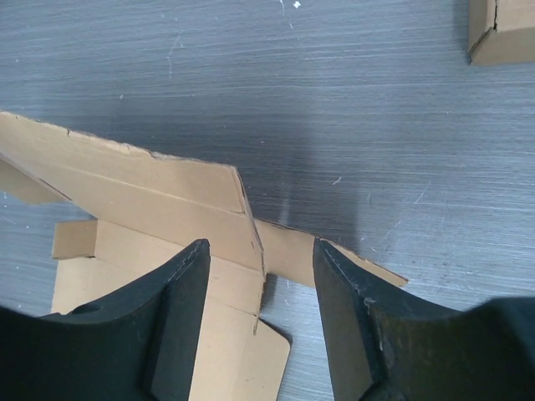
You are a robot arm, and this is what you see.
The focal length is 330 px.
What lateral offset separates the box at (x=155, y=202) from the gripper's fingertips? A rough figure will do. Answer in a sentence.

The lateral offset of the box at (x=155, y=202) from the gripper fingertips is 9 centimeters to the left.

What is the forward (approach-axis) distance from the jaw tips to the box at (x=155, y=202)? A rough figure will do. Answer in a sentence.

Measured along the approach axis, the fingertips are short of the box at (x=155, y=202) by 10 centimeters.

